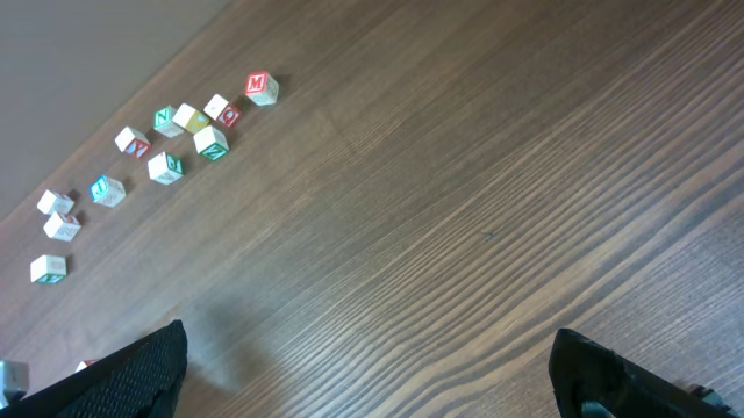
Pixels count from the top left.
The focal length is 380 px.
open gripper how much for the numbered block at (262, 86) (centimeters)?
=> 4.1 centimeters
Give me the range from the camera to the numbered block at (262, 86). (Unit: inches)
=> 19.1 inches
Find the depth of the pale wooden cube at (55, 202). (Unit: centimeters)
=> 56.3 centimeters
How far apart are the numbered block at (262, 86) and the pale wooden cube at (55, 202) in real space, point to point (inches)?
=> 14.8 inches
